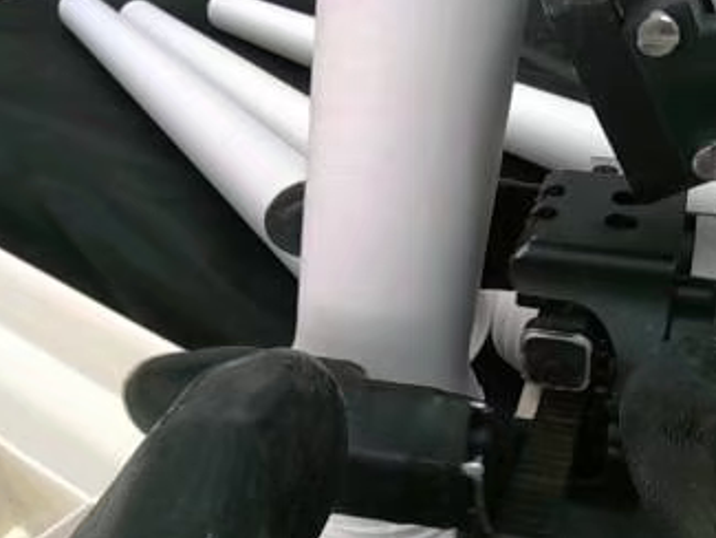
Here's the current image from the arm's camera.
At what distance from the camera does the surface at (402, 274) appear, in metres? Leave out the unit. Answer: 0.175
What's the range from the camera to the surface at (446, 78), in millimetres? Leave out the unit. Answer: 160
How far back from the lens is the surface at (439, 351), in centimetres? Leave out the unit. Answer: 18.4
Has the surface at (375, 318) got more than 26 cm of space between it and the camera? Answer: No
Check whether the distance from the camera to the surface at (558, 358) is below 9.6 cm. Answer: No
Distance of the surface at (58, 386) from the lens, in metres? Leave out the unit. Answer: 0.229
